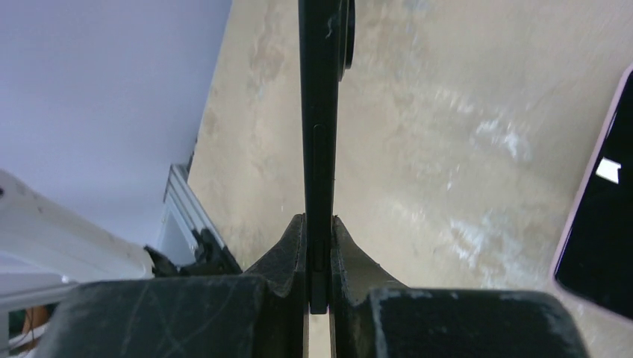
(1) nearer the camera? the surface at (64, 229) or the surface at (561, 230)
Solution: the surface at (561, 230)
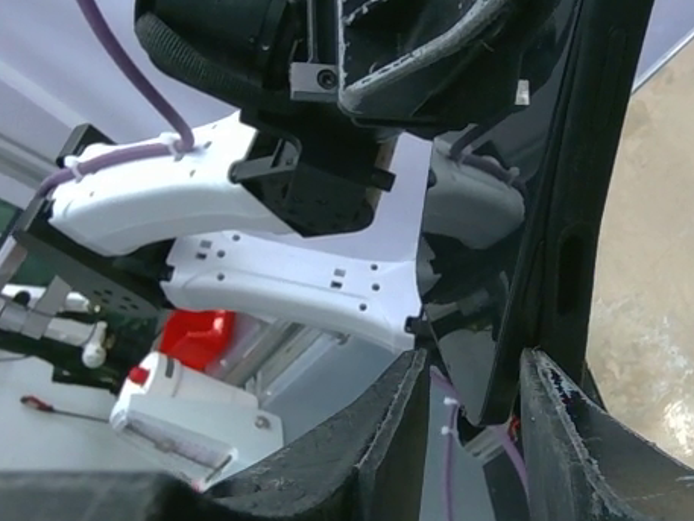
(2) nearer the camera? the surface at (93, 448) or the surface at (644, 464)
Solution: the surface at (644, 464)
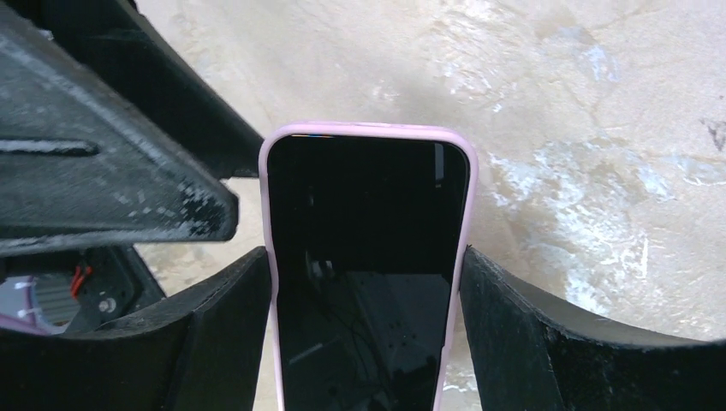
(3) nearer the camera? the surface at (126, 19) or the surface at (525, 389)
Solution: the surface at (525, 389)
